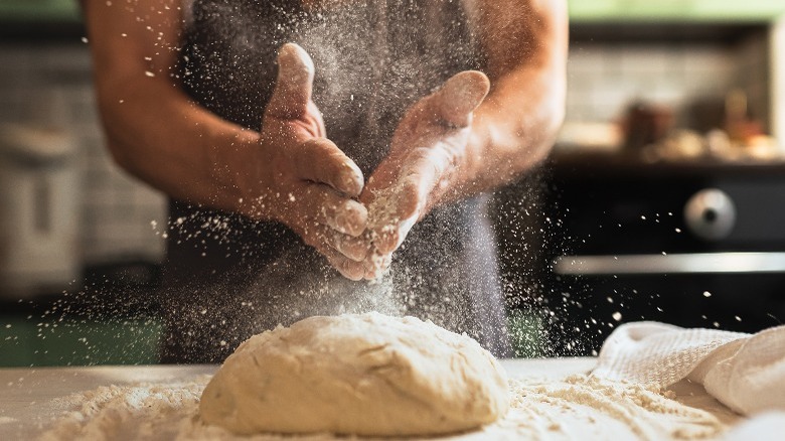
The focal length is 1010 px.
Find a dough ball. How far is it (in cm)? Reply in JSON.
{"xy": [356, 380], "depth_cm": 80.9}
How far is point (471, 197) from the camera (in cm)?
104.1
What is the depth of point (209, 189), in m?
1.070
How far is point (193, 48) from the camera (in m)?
1.053
